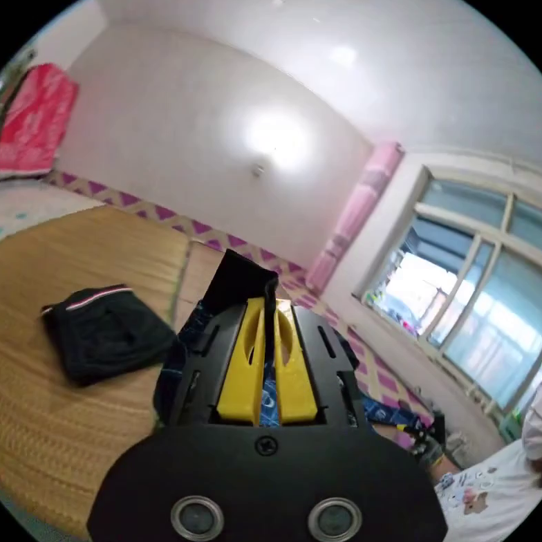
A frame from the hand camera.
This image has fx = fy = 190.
Work out how far point (251, 227) is from the camera's viewpoint. In metres, please. Leave out the unit.
Answer:
2.54
Estimate depth: point (269, 182). In metres, please. Leave out the unit.
Answer:
2.34
Estimate how far from the lens point (355, 277) is. In metres, please. Leave out the unit.
Answer:
2.35
Tell me the distance from the viewpoint to point (287, 172). In metres, please. Leave out the unit.
Answer:
2.33
please estimate depth for point (372, 158)
In metres, please. Leave out the unit.
Answer:
2.42
For this image, determine the depth of point (310, 249). In metres, please. Leave out the unit.
Answer:
2.86
What's the range from the camera to point (278, 241) (metres)? Leave out the unit.
Answer:
2.71
